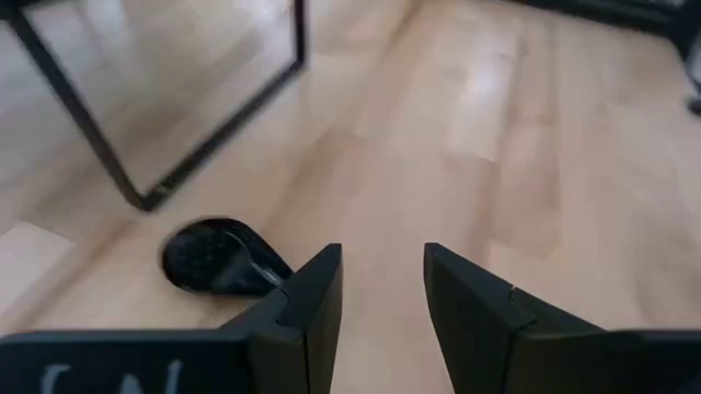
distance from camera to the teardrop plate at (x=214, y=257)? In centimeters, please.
approximately 20.0 cm
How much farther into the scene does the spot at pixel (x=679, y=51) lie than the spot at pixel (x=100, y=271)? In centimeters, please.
approximately 25.4 cm
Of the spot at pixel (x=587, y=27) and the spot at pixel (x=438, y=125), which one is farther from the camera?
the spot at pixel (x=587, y=27)
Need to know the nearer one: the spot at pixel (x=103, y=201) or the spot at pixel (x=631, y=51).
the spot at pixel (x=103, y=201)
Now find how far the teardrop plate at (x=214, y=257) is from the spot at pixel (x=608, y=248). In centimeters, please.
approximately 25.7 cm
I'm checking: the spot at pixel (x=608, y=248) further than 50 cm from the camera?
no
